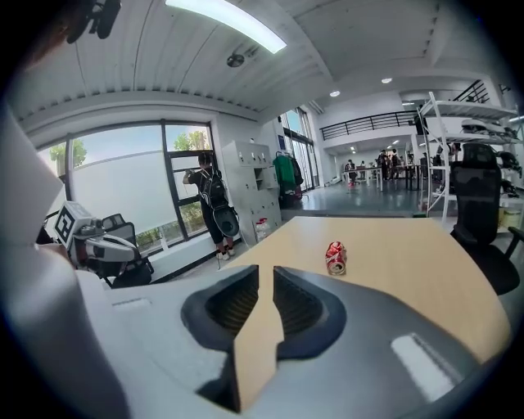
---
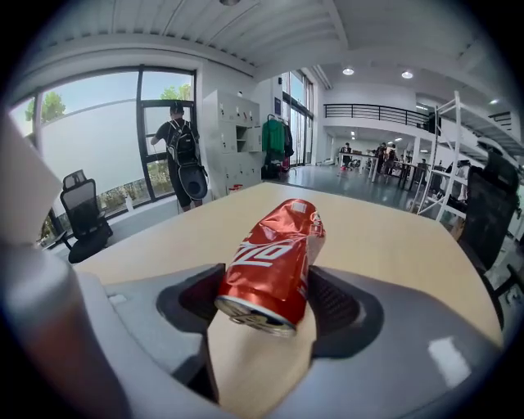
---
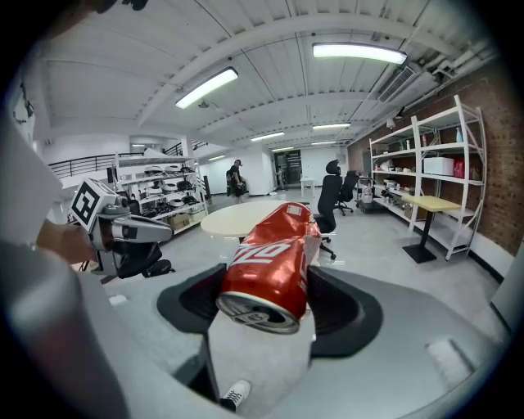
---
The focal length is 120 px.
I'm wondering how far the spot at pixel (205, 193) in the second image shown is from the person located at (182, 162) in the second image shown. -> The person located at (182, 162) in the second image shown and the spot at pixel (205, 193) in the second image shown are 0.44 m apart.
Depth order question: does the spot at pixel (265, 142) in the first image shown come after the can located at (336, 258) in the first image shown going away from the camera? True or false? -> True
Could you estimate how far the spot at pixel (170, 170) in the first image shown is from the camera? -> Seen from the camera, the spot at pixel (170, 170) in the first image shown lies at a depth of 1.64 m.
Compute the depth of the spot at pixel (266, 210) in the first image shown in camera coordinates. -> The picture puts the spot at pixel (266, 210) in the first image shown at a depth of 2.25 m.
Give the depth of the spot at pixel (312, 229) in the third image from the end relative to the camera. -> The spot at pixel (312, 229) in the third image from the end appears at a camera distance of 0.72 m.
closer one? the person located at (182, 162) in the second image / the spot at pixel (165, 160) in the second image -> Between the person located at (182, 162) in the second image and the spot at pixel (165, 160) in the second image, the one closer to the camera is the person located at (182, 162) in the second image.
